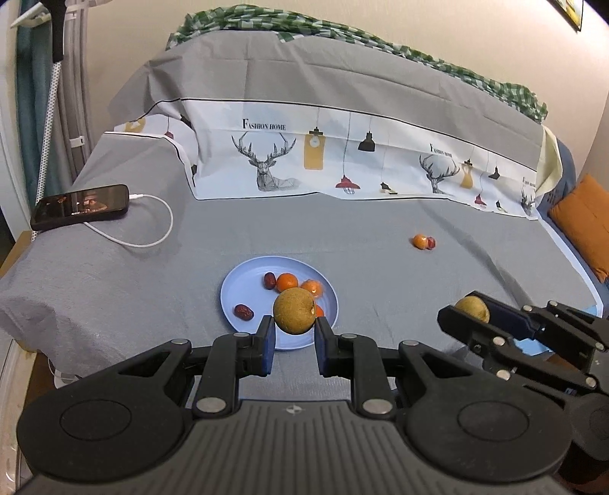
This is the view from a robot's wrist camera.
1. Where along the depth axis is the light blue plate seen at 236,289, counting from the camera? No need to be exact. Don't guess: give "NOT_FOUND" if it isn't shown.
Looks like 47 cm.
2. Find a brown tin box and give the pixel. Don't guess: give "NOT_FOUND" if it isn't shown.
NOT_FOUND
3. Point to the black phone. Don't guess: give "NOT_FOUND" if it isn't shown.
80,206
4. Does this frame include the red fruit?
Yes.
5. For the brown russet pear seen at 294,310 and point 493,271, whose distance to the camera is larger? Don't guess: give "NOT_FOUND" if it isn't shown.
The farther one is point 493,271.
